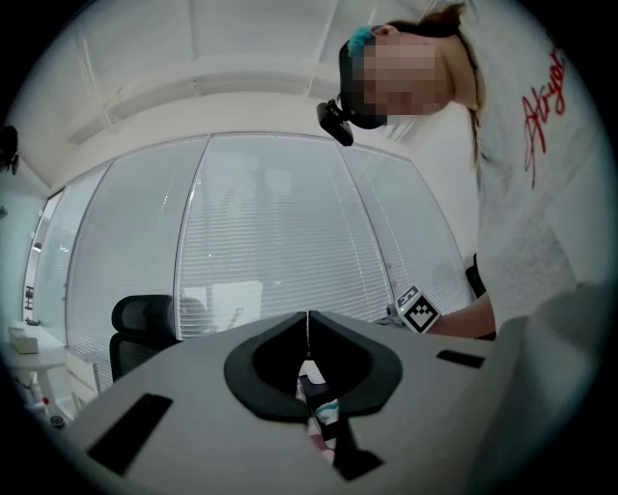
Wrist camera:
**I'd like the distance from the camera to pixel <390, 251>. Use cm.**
Somewhere near 86.6 cm.

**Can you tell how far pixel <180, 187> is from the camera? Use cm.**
Roughly 67.9 cm.

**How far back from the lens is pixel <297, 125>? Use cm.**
It's roughly 115.7 cm from the lens.

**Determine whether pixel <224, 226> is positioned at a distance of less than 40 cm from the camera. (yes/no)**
no

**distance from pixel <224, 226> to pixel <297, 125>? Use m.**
I get 1.201 m.

